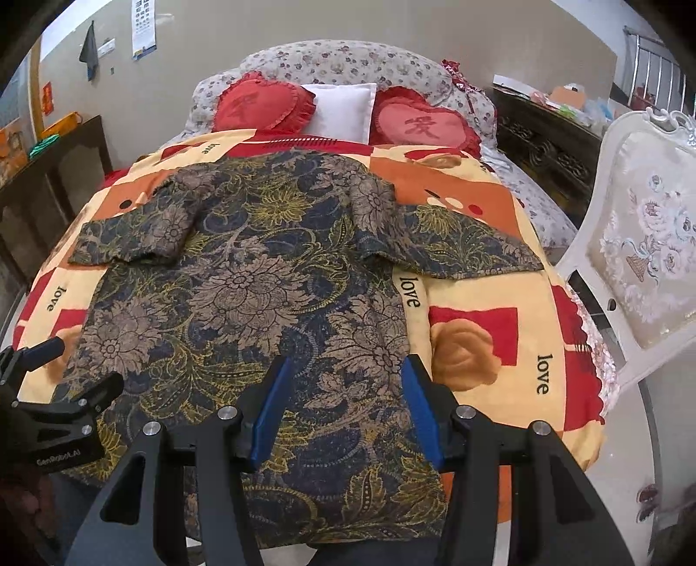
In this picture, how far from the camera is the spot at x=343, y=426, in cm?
20.5 cm.
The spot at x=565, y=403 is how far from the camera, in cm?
24.3 cm.
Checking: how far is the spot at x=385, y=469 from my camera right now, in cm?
18.5 cm.
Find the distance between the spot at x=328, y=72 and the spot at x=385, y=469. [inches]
45.9 in.
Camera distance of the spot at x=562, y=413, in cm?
23.6 cm.
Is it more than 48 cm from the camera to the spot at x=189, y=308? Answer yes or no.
No.
